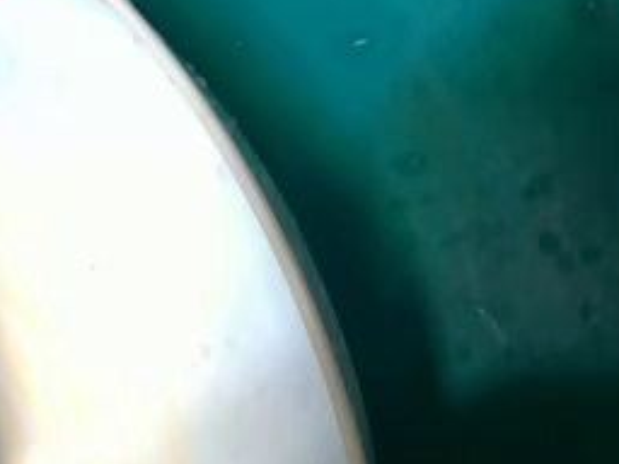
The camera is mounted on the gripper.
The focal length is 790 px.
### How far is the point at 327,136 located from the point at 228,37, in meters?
~0.018 meters

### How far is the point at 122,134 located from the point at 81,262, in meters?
~0.020 meters

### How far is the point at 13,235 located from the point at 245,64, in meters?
~0.048 meters

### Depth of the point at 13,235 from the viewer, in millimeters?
~121 millimeters

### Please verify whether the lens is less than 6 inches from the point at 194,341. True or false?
true

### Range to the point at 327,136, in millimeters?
~94 millimeters

